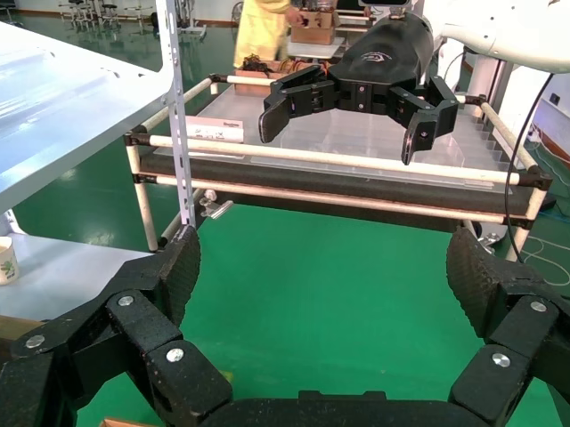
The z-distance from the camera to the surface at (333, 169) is 0.956 meters.
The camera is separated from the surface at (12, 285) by 0.818 meters.
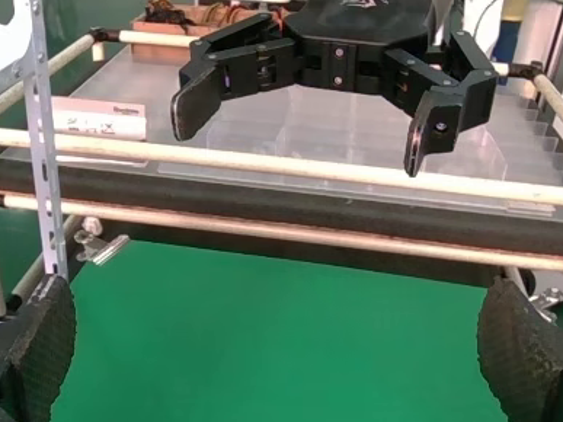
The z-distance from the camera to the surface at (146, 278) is 0.774 meters.
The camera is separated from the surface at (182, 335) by 0.688 meters.
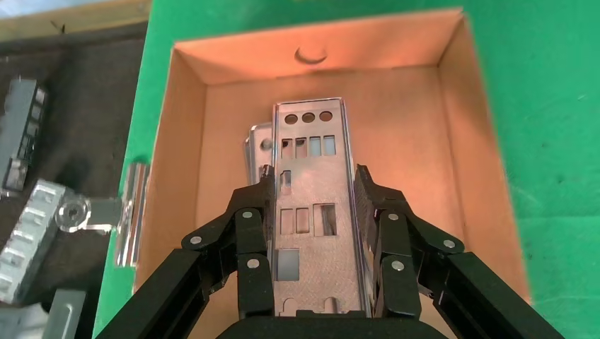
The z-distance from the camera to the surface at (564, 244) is 0.198 meters.
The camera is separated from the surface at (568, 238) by 0.199 meters.
